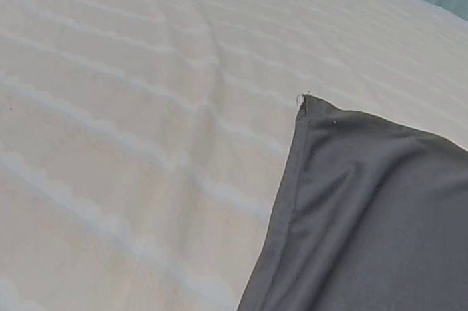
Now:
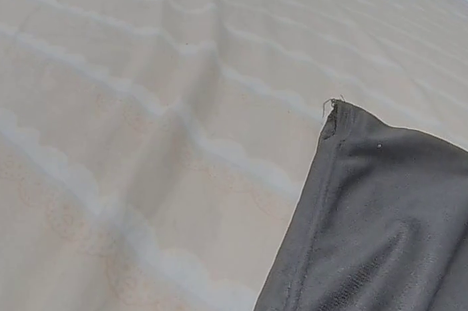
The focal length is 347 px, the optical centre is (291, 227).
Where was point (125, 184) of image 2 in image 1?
[183, 151]
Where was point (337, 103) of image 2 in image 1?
[306, 96]
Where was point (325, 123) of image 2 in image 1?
[298, 110]
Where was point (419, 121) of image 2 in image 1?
[362, 104]
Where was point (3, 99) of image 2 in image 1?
[72, 101]
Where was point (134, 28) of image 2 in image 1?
[151, 47]
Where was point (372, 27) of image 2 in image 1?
[327, 34]
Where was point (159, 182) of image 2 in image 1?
[203, 149]
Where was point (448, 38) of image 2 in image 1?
[389, 37]
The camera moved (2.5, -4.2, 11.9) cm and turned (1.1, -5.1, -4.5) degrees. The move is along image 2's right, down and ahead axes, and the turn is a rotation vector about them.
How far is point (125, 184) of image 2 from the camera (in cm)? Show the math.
Match in image 1: (183, 151)
Lens distortion: too large to triangulate
Estimated depth ≈ 16.4 cm
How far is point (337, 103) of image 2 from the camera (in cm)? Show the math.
Match in image 1: (306, 96)
Lens distortion: too large to triangulate
Estimated depth ≈ 22.4 cm
